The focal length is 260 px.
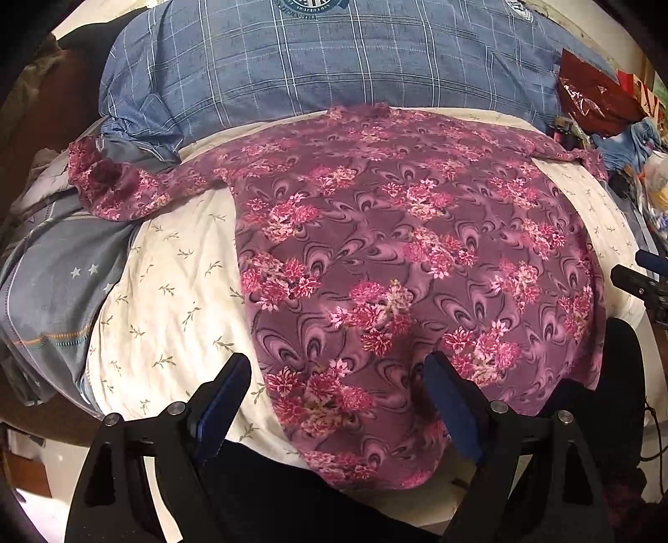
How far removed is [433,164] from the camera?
0.940ft

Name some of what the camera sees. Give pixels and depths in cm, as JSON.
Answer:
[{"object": "cream leaf-print cushion", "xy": [167, 293], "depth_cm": 22.4}, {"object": "large blue plaid pillow", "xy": [334, 63], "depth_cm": 38.2}]

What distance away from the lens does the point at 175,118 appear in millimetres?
398

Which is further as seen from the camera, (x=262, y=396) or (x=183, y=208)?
(x=183, y=208)

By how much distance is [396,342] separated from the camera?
17.6 cm

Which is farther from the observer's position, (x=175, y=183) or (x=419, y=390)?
(x=175, y=183)

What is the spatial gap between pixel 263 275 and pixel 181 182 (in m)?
0.248

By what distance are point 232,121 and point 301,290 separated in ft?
1.493

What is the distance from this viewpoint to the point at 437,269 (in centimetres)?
20.3

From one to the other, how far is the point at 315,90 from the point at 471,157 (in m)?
0.336

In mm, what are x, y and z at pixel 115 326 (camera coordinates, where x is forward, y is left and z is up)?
(200, 237, -48)

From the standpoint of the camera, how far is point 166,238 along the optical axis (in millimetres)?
269

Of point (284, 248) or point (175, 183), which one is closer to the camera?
point (284, 248)

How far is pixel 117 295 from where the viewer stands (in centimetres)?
22.2

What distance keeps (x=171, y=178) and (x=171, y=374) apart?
0.339 meters

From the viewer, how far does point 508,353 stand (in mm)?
174

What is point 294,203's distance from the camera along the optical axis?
25.3 centimetres

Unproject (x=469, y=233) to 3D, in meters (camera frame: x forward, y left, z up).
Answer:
(0.221, -0.130, 0.047)
